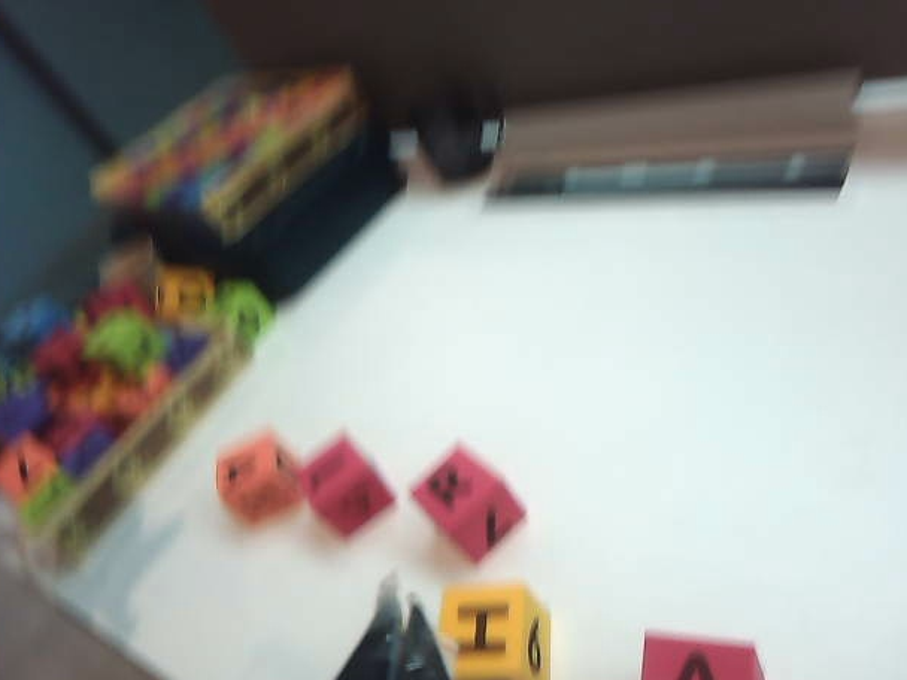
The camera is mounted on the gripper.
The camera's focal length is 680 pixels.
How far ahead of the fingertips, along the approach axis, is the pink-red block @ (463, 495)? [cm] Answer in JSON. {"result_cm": 26.4}
